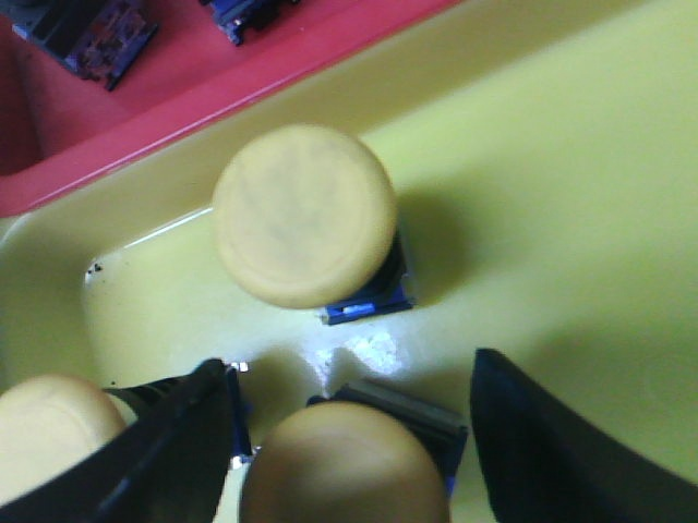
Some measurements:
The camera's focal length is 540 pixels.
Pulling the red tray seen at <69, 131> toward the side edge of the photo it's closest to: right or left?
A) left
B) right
A
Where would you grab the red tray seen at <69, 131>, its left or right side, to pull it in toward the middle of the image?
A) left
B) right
B
